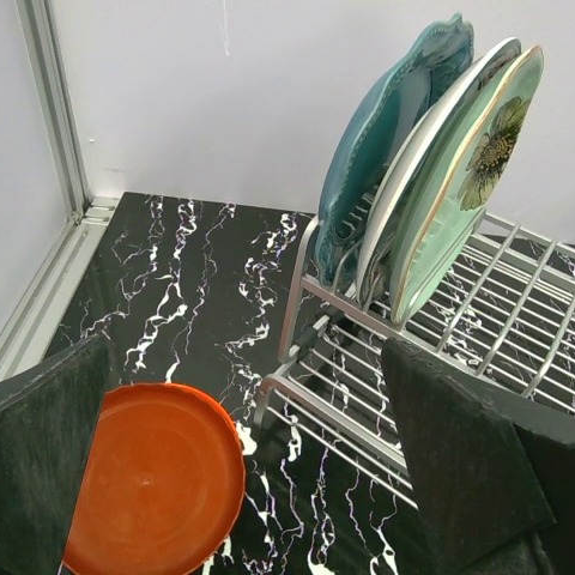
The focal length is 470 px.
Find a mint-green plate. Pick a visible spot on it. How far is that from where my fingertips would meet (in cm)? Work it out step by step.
Where the fingertips would meet: pixel (248, 352), depth ≈ 14.9 cm
Mint-green plate: pixel (472, 138), depth ≈ 24.1 cm
Ahead = object depth − fingertip depth = 24.1 − 14.9 = 9.2 cm
Right of the fingertips ≈ 11.6 cm
Down from the fingertips ≈ -9.9 cm
Distance = √(ahead² + right² + down²) = √(9.2² + 11.6² + (-9.9)²) = 17.8 cm
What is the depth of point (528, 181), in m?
0.692
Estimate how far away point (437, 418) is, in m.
0.107
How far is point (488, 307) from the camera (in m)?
0.645
